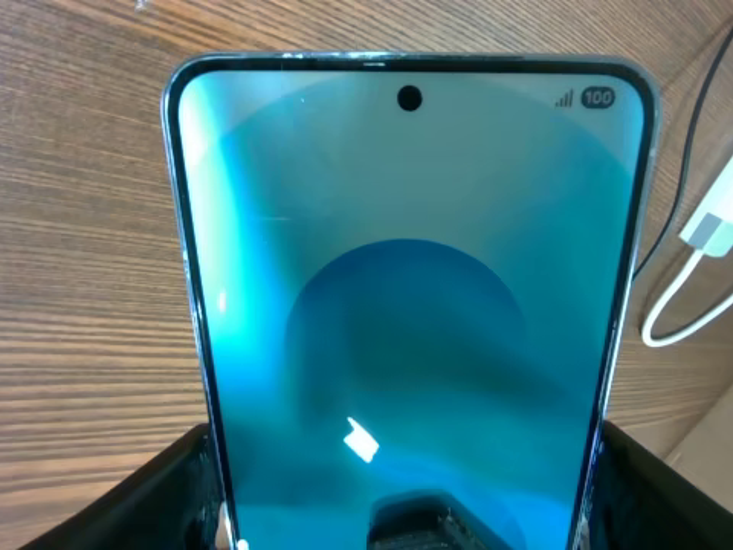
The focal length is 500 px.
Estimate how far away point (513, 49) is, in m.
0.244
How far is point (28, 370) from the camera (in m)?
0.220
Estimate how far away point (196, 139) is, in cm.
7.2
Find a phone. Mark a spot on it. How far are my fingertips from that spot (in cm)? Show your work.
Where the fingertips would meet: pixel (399, 451), depth ≈ 9.5 cm
Phone: pixel (408, 188), depth ≈ 7.5 cm
Ahead = object depth - fingertip depth = 7.5 - 9.5 = -2.0 cm
Right of the fingertips ≈ 0.2 cm
Down from the fingertips ≈ -4.7 cm
Straight-line distance = √(ahead² + right² + down²) = √((-2.0)² + 0.2² + (-4.7)²) = 5.1 cm
